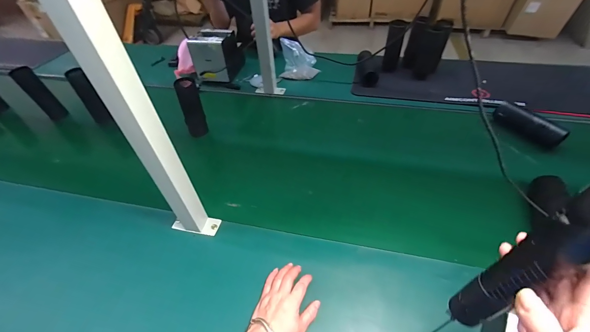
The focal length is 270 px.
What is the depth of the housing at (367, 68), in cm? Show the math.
Endpoints: (361, 51), (371, 87)
True span ≈ 13.3 cm
Apparent span = √((371 - 361)² + (87 - 51)²) = 37 px
Distance from the camera = focal length × true span / apparent span = 270 × 13.3 / 37 = 97.1 cm
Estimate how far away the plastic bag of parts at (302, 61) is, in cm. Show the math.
Endpoints: (295, 41), (295, 80)
True span ≈ 14.0 cm
Apparent span = 80 - 41 = 39 px
Distance from the camera = focal length × true span / apparent span = 270 × 14.0 / 39 = 96.9 cm
